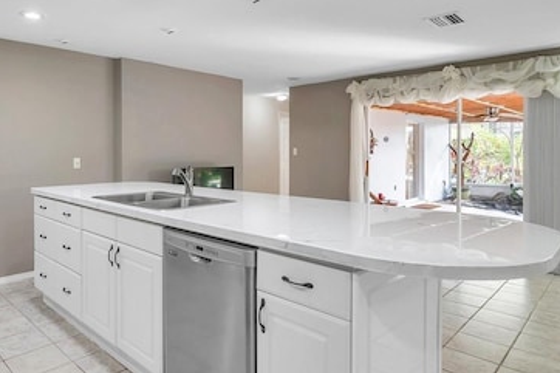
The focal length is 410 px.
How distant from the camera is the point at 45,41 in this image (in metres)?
3.60

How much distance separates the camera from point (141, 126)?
4671mm

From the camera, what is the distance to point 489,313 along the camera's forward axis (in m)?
3.59

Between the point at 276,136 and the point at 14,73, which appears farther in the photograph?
the point at 276,136

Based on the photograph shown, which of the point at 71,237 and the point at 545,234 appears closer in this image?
the point at 545,234

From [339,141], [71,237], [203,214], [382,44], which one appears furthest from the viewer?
[339,141]

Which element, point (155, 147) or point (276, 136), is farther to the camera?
point (276, 136)

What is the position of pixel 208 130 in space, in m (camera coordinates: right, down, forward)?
(-1.04, -0.80, 5.63)

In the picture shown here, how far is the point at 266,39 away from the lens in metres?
3.83

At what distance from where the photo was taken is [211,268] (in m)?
1.77

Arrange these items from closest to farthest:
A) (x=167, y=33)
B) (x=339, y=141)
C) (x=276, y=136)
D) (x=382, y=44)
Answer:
1. (x=167, y=33)
2. (x=382, y=44)
3. (x=339, y=141)
4. (x=276, y=136)

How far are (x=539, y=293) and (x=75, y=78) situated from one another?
4948mm

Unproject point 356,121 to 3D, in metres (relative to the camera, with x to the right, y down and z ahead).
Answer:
(1.04, -0.95, 5.95)

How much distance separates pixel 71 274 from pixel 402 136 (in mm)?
8323

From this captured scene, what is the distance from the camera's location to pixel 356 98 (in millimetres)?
5897

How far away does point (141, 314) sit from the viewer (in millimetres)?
2147

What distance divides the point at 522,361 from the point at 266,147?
6434 mm

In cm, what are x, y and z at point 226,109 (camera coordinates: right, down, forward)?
(-81, -116, 590)

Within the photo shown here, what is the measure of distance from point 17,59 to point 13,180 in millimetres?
1187

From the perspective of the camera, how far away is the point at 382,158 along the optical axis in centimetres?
896

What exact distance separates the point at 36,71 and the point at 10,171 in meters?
1.03

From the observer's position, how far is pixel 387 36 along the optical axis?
3857 mm

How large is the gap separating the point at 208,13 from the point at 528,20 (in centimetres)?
258
